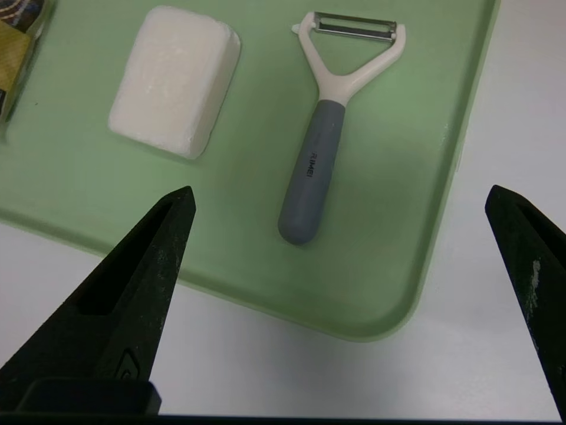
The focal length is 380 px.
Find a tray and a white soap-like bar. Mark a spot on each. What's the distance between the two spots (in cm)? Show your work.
Tray: pixel (71, 180), depth ≈ 26.5 cm
White soap-like bar: pixel (186, 49), depth ≈ 22.7 cm
Offset across the image ≈ 11.9 cm
Depth offset = 26.5 - 22.7 = 3.8 cm
Distance = √(offset across the image² + depth offset²) = √(11.9² + 3.8²) = 12.5 cm
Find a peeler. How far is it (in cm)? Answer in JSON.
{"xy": [299, 222], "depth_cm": 21.3}
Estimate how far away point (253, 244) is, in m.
0.239
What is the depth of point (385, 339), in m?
0.223
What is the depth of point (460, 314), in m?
0.217
